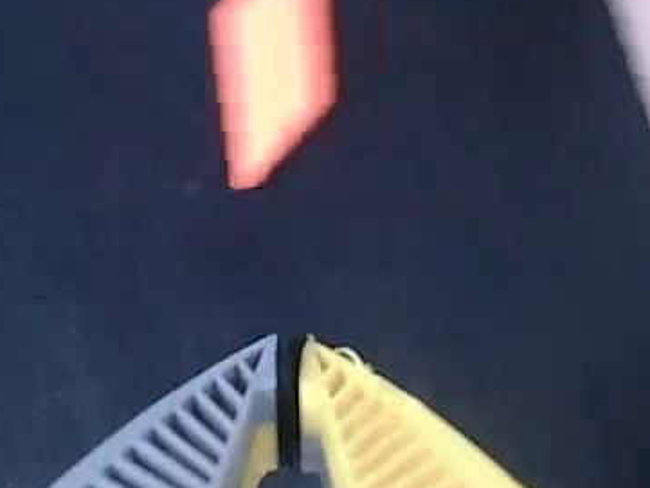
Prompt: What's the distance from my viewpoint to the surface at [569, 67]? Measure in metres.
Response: 0.222

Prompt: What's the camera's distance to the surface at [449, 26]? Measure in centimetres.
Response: 22.4

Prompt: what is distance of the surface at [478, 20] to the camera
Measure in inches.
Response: 8.8

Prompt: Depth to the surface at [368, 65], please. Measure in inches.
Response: 9.0

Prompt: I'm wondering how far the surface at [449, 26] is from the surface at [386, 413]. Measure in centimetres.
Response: 14.0

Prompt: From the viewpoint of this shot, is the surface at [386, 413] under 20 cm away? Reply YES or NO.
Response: YES

